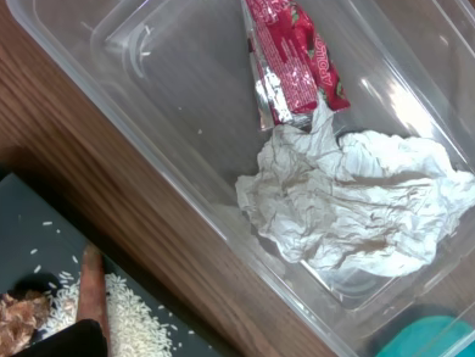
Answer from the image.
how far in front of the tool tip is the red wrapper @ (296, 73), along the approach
Approximately 8.4 inches.
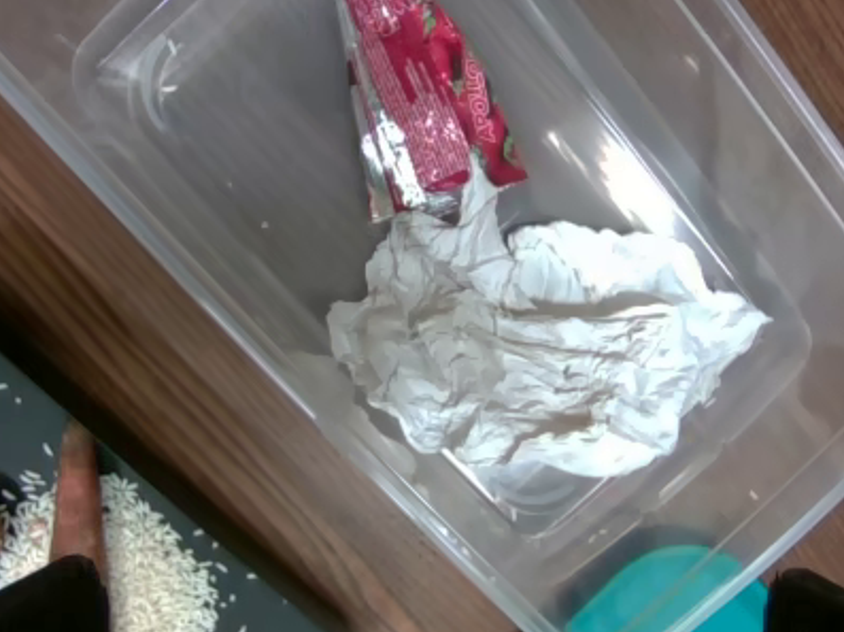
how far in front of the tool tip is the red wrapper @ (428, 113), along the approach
Approximately 8.4 inches.
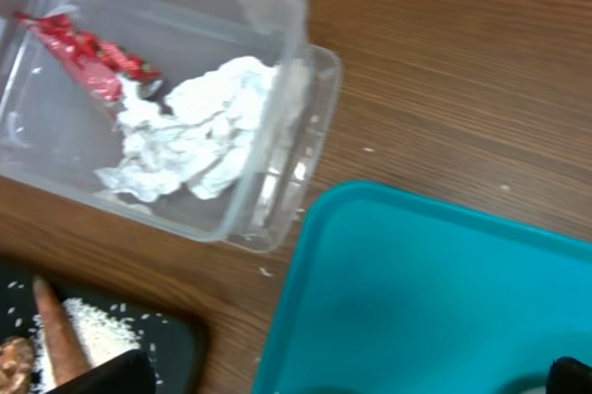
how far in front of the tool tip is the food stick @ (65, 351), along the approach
Approximately 7.9 inches.
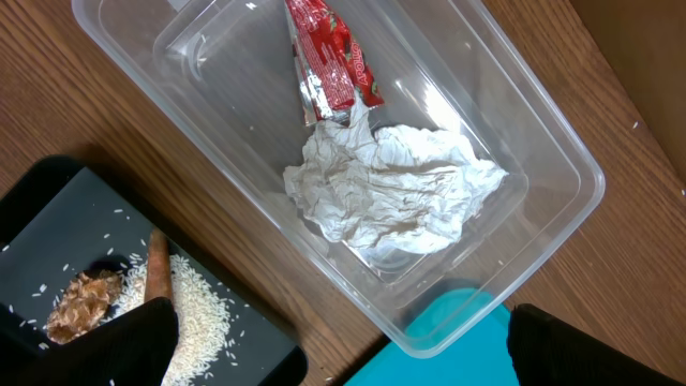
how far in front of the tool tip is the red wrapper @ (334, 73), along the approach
Approximately 8.4 inches.
